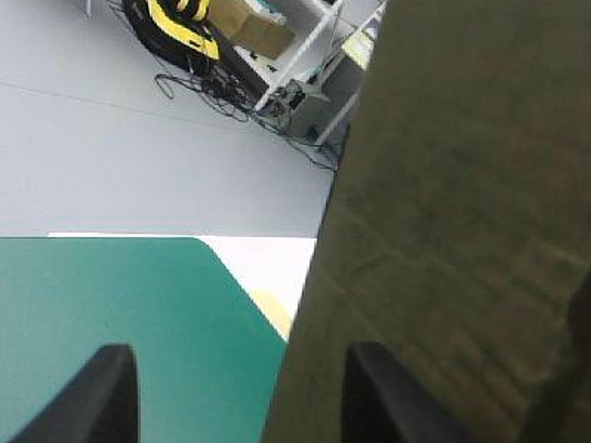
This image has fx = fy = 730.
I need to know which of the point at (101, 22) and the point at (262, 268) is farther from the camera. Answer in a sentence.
It would be the point at (101, 22).
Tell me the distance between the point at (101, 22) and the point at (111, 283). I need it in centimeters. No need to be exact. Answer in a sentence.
My estimate is 347 cm.
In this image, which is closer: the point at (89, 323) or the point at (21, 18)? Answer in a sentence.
The point at (89, 323) is closer.
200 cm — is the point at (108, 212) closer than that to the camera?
No
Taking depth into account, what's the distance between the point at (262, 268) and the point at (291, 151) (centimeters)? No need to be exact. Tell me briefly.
Somewhere around 301 cm.
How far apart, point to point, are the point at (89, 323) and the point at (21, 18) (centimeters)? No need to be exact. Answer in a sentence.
They're about 301 cm apart.
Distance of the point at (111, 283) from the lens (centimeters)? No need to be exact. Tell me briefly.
Approximately 86 cm.
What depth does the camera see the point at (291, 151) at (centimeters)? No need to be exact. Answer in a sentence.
That's 443 cm.
